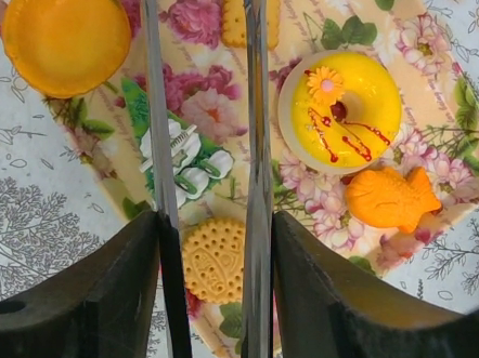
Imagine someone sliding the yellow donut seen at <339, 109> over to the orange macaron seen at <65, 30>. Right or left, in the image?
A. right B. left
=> B
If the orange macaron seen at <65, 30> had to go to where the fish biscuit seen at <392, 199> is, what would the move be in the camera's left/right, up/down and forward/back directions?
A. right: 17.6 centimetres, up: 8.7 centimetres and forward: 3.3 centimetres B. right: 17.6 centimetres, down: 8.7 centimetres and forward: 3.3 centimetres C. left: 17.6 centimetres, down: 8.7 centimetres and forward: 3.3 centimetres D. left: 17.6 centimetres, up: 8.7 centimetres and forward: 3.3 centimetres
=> B
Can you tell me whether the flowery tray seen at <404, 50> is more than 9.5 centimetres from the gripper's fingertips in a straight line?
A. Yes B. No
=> A
